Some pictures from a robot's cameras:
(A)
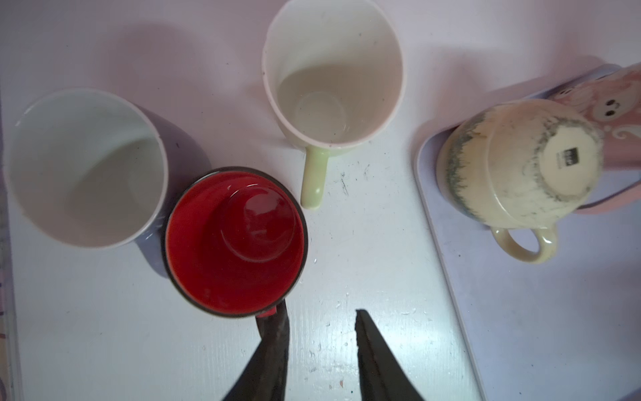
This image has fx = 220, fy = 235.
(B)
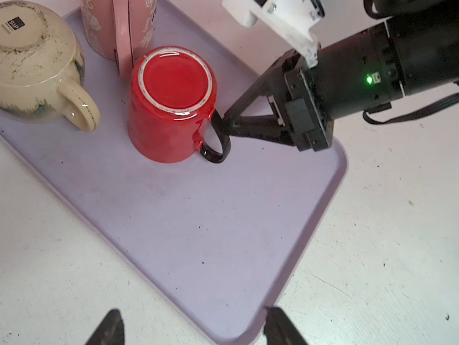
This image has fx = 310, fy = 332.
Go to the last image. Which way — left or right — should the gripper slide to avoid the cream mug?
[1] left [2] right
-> [2]
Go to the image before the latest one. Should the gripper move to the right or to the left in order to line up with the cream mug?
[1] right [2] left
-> [1]
